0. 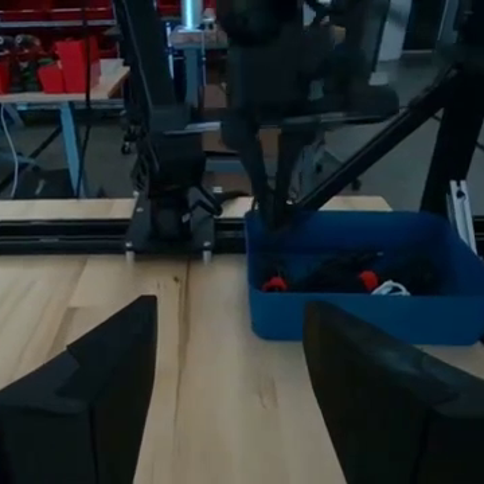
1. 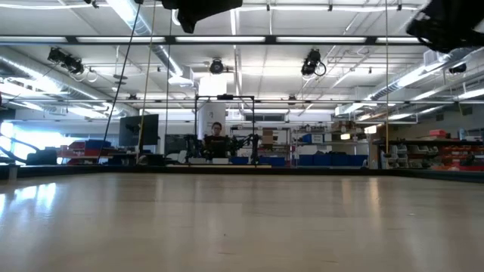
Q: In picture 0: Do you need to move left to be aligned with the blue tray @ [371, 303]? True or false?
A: false
